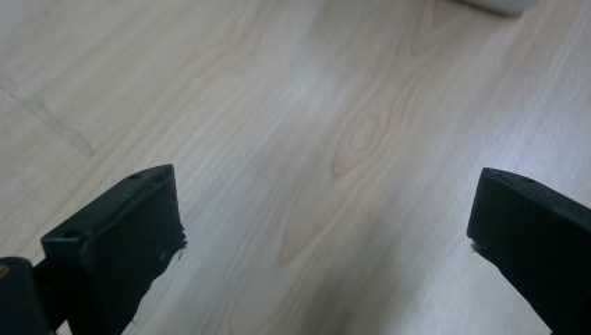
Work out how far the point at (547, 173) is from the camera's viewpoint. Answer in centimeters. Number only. 15.7
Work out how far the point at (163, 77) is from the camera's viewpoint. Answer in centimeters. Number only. 21.0
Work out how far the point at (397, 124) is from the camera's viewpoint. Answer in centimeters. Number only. 17.7
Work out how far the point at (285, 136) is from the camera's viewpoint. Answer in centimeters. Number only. 18.3
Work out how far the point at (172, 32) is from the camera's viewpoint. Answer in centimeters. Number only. 22.5
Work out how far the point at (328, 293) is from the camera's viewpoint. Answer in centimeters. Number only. 14.8
